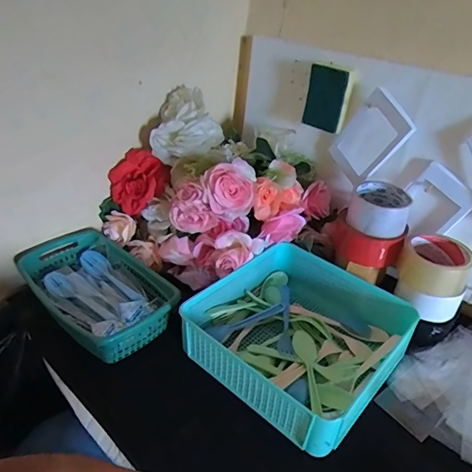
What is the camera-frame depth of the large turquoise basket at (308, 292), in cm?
59.9
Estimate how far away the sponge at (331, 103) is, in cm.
69.4
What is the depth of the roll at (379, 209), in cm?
63.9
